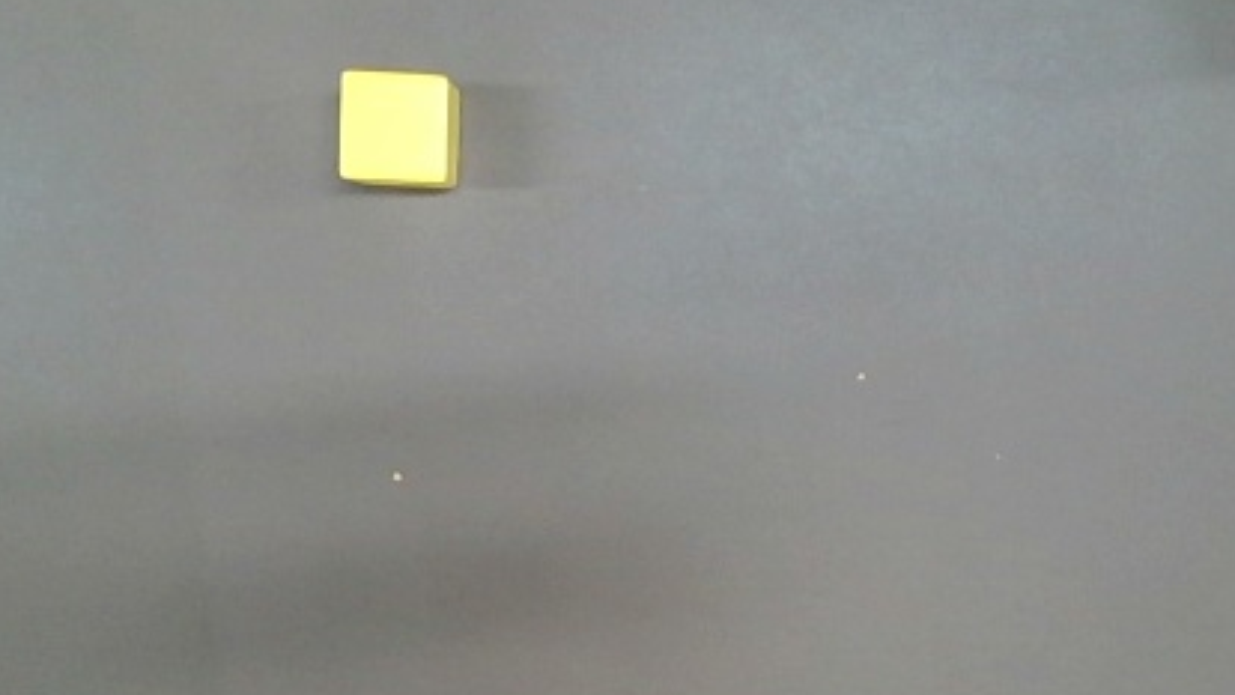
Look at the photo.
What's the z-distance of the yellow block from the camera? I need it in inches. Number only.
20.9

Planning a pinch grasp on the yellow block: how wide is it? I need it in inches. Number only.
2.2

